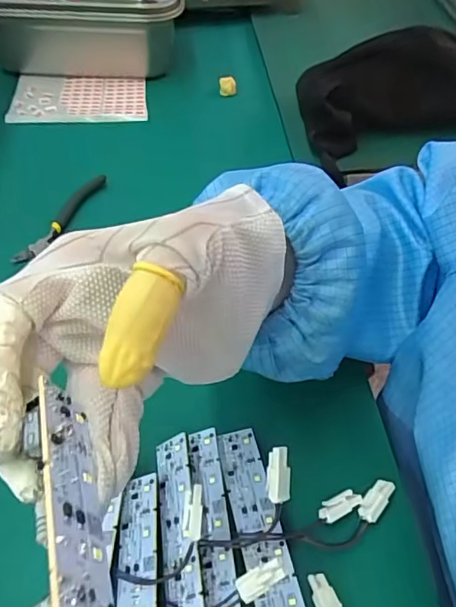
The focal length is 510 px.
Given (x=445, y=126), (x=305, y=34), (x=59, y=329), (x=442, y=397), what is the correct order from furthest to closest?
(x=305, y=34)
(x=445, y=126)
(x=442, y=397)
(x=59, y=329)

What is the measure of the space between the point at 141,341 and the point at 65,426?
36 millimetres

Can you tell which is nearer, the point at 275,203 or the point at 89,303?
the point at 89,303

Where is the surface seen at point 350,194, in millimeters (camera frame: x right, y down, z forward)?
(81, -73, 339)

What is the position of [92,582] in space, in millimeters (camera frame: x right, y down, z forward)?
(-34, 70, 130)

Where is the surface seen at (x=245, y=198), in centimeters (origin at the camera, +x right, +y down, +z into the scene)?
(0.7, -4.3, 20.7)

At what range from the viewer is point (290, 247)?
0.235 meters

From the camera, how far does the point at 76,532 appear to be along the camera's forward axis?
0.447 feet

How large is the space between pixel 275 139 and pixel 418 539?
482mm

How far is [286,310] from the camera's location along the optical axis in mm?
254

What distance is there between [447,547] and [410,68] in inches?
17.16

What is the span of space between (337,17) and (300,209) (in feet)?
2.316

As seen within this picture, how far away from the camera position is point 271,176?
0.803 feet

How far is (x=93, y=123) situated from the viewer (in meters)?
0.560

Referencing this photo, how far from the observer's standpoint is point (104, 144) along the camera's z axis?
1.912 feet

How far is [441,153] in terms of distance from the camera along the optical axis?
36.4 centimetres

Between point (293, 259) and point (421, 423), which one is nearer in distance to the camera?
point (293, 259)

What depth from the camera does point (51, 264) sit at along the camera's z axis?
0.181 m

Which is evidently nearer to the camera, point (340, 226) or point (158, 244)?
point (158, 244)

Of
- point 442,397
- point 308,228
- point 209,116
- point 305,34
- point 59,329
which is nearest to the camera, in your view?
point 59,329

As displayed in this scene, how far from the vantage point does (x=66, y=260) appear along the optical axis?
182 mm

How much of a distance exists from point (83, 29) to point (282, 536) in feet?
1.783

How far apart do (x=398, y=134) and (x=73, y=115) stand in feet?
1.151
